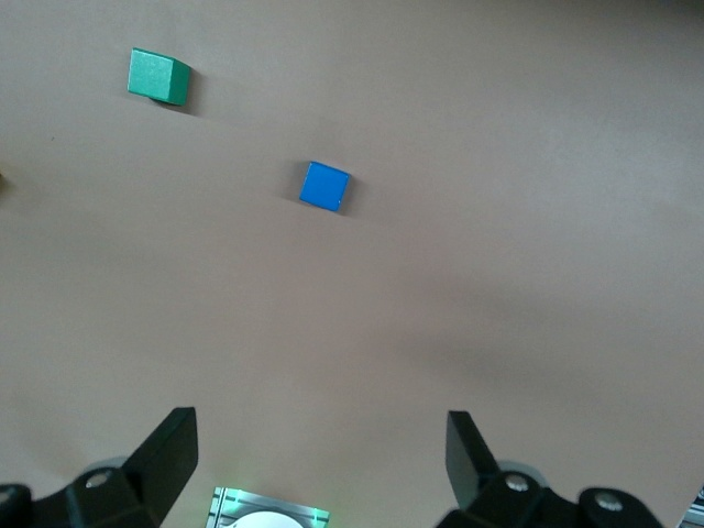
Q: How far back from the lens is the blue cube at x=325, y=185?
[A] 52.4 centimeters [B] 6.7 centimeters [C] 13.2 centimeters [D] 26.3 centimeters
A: [A] 52.4 centimeters
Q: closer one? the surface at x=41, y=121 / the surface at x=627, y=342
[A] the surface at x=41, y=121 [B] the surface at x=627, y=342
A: [A] the surface at x=41, y=121
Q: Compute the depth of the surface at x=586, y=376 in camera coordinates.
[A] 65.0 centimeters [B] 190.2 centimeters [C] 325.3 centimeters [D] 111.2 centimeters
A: [A] 65.0 centimeters
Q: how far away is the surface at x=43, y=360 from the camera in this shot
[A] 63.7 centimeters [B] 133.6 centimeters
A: [A] 63.7 centimeters
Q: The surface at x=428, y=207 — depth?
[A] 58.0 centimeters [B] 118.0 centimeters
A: [A] 58.0 centimeters
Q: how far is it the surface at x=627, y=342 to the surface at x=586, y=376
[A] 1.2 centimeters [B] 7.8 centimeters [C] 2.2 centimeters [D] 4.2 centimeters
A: [B] 7.8 centimeters
